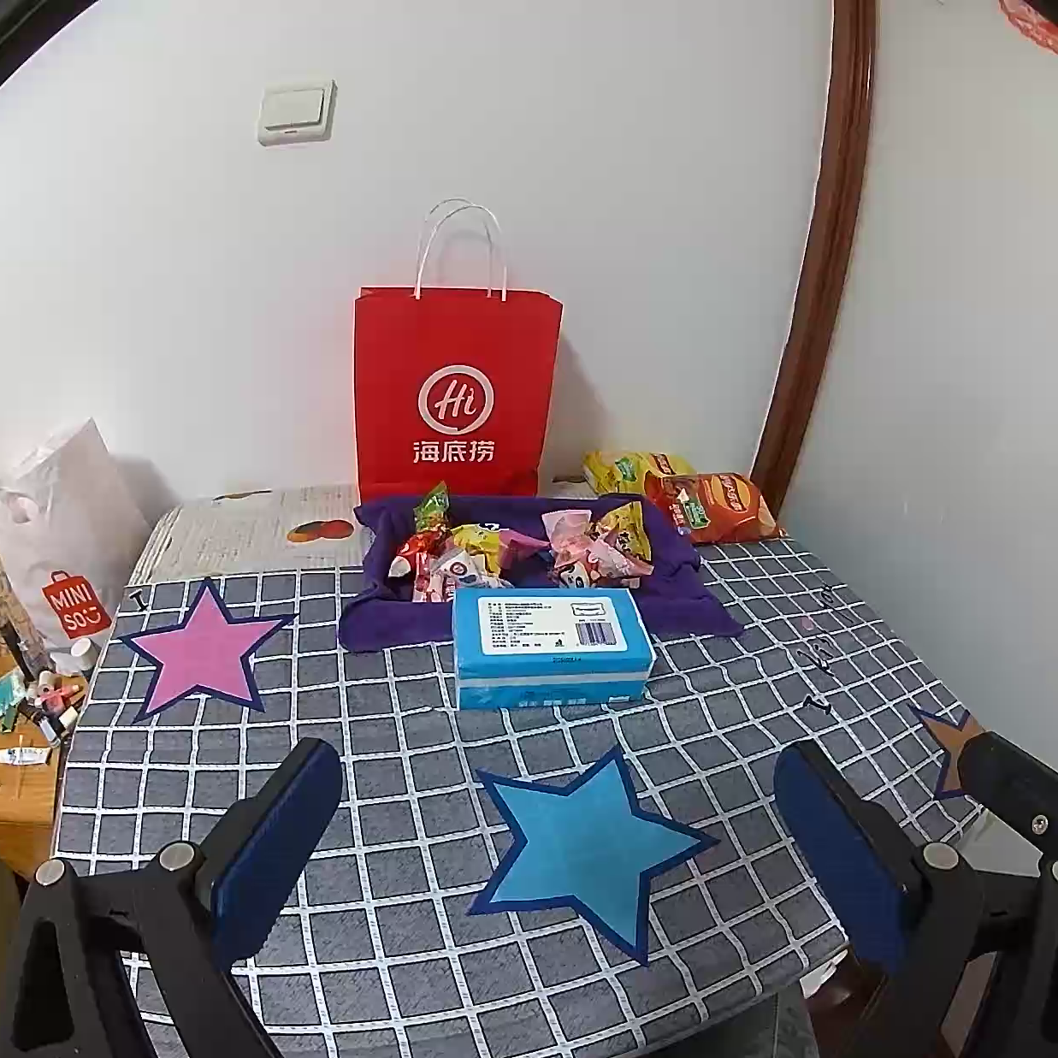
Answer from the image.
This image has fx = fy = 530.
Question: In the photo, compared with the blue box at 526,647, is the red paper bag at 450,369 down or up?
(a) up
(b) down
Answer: a

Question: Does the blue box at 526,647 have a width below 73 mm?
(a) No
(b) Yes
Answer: a

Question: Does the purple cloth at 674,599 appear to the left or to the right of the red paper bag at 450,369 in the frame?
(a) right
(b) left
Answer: a

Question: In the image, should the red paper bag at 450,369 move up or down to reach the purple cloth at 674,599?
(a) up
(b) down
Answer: b

